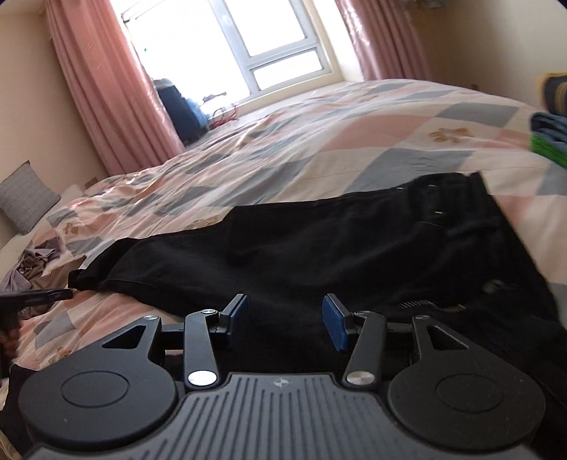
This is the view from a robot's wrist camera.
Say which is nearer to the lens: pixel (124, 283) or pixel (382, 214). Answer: pixel (382, 214)
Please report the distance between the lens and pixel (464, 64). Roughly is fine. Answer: The depth is 130 cm.
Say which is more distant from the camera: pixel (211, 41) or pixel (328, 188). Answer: It's pixel (211, 41).
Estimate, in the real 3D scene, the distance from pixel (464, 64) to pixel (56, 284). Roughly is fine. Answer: I'd say 252 cm.
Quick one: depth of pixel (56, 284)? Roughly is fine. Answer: That's 56 cm.
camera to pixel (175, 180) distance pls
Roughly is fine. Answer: I'd estimate 89 cm.
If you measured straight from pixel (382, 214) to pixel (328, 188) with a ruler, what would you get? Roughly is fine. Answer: Approximately 15 cm.
